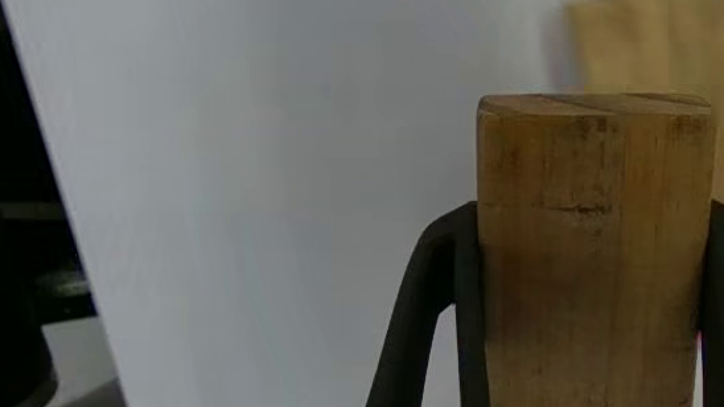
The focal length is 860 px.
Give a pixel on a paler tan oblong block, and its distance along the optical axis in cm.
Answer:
[677,65], 16.6 cm

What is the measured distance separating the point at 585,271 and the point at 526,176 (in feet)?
0.06

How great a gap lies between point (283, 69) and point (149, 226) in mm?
47

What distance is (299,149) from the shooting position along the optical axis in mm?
195

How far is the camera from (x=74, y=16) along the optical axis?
0.20 metres

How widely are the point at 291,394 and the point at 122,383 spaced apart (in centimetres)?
4.0

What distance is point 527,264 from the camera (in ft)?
0.41

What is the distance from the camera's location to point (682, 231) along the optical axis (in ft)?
0.39

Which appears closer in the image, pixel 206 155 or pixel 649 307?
pixel 649 307

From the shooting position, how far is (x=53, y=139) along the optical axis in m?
0.20

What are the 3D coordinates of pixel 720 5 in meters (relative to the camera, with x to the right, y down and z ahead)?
(0.070, -0.039, 0.161)

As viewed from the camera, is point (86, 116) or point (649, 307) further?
point (86, 116)

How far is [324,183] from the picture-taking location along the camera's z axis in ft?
0.64

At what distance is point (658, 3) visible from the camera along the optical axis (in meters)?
0.16

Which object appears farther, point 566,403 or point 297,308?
point 297,308

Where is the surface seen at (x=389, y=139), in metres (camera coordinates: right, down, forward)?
(0.007, -0.014, 0.191)

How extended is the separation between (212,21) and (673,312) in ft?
0.39

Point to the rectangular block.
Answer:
(593, 316)

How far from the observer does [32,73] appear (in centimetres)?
20.1
